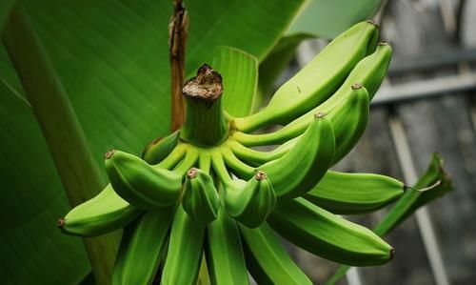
(1) how far the surface at (305, 213) from the green leaf located at (237, 79)
[a] 18 inches
[b] 8 inches
[c] 4 inches
Solution: [b] 8 inches
(2) Can you estimate how far the green banana located at (346, 91) is from the banana stem located at (204, 110)?
[a] 3 inches
[b] 2 inches
[c] 5 inches
Solution: [c] 5 inches
(3) What depth does the camera see the green banana located at (346, 91) at?
[a] 16 inches
[b] 25 inches
[c] 40 inches
[d] 63 inches
Solution: [c] 40 inches
(4) Please report the distance between the lens and the banana stem located at (204, 110).
[a] 56 inches
[b] 38 inches
[c] 26 inches
[d] 82 inches
Solution: [b] 38 inches
(5) What distance is the green leaf located at (237, 79) from the camera at?
[a] 19 inches
[b] 29 inches
[c] 44 inches
Solution: [c] 44 inches
(6) ok so the surface at (24, 40) and the surface at (130, 19), which one is further away from the camera in this shot
[a] the surface at (24, 40)
[b] the surface at (130, 19)
Solution: [b] the surface at (130, 19)
(7) What is the distance between the camera and the surface at (305, 213)?
[a] 18 inches
[b] 81 inches
[c] 174 inches
[d] 38 inches
Solution: [d] 38 inches
